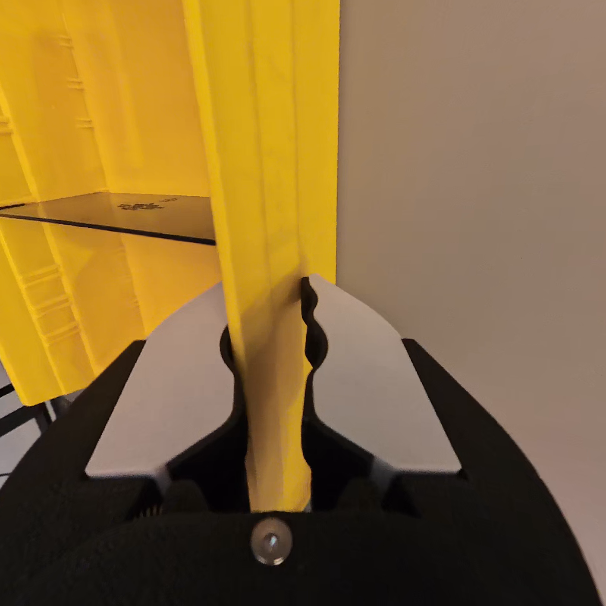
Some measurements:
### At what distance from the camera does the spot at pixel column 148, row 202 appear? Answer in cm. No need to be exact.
18cm

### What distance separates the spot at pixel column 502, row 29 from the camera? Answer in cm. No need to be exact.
12cm

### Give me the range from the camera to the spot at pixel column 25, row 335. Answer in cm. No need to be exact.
21cm

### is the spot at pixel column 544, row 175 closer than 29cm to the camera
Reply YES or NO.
YES

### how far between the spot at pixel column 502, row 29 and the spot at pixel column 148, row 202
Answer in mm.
167mm

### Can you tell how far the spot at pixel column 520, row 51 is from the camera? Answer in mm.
120mm

